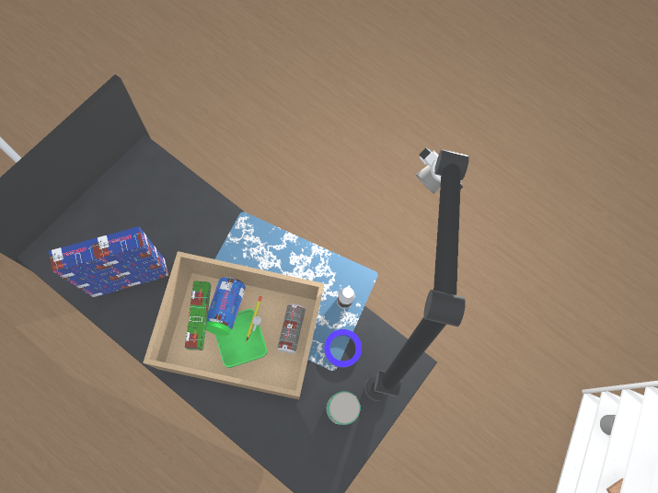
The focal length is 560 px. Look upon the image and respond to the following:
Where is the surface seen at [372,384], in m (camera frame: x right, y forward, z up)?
(0.119, 1.536, -0.383)

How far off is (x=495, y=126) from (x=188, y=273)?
5.643 feet

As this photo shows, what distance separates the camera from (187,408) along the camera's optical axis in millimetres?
2185

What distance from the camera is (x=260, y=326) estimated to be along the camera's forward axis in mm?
1612

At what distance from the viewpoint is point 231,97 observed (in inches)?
102.95

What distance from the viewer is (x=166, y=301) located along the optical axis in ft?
4.760

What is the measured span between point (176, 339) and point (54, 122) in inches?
57.88

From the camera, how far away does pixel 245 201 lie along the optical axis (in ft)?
8.078

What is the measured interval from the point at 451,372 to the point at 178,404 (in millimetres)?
1104

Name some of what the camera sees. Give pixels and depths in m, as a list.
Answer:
- box (109, 262): 1.401 m
- jar (225, 305): 1.527 m
- bottle (345, 298): 1.555 m

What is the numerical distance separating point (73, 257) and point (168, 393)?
3.322 ft

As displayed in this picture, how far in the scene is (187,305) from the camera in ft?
5.308

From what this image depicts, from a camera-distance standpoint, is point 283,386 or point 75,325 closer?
point 283,386

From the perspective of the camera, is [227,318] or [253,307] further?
[253,307]

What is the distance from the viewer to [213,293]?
5.358ft

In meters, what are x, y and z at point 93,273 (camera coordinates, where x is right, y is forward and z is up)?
(-0.600, 1.435, -0.069)

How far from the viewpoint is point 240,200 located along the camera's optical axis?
2463 mm
